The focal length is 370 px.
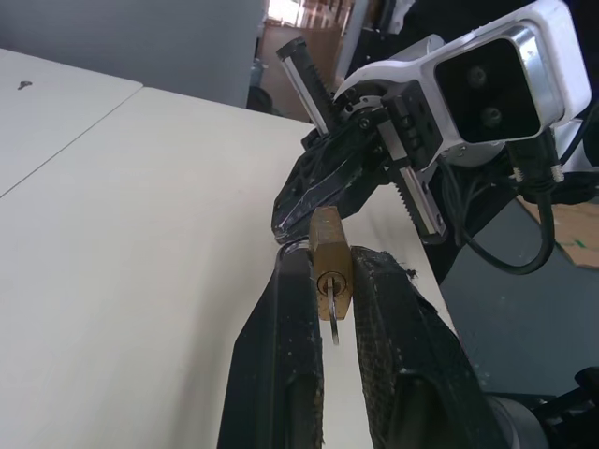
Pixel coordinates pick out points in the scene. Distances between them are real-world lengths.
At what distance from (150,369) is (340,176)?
0.159 m

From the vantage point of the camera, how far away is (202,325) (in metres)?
0.246

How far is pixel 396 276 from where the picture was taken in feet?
0.262

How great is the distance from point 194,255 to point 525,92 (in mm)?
245

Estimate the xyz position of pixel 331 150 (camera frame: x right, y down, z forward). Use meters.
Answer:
(0.013, -0.032, 0.154)

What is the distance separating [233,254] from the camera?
0.309m

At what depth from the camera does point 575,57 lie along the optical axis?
12.8 centimetres

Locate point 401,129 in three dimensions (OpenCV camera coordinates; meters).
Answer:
(0.044, -0.042, 0.159)

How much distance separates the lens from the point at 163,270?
0.908 feet

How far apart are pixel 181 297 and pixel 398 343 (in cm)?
22.3

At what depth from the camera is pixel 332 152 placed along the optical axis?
0.153m

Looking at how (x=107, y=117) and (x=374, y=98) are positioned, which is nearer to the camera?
(x=374, y=98)

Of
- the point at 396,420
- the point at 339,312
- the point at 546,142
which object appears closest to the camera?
the point at 396,420

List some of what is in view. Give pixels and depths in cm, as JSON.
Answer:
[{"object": "keyhole", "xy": [330, 280], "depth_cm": 9.7}, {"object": "brass padlock", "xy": [328, 253], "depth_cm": 9.5}]

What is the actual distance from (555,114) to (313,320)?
126mm

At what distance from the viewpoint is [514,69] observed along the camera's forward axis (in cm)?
12.8

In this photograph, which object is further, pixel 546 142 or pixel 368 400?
pixel 546 142

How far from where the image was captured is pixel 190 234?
318 mm
